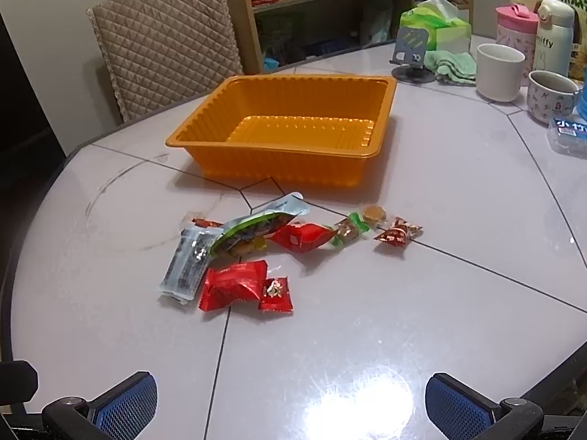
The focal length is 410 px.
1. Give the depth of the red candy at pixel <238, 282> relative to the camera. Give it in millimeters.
379 millimeters.
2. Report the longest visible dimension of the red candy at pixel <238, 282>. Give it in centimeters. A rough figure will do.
About 6 centimeters, I think.
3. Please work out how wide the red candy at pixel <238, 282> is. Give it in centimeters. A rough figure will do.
Around 4 centimeters across.
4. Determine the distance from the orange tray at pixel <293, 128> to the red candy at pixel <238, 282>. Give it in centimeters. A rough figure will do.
About 32 centimeters apart.
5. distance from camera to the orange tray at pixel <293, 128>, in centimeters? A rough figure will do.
Approximately 60 centimeters.
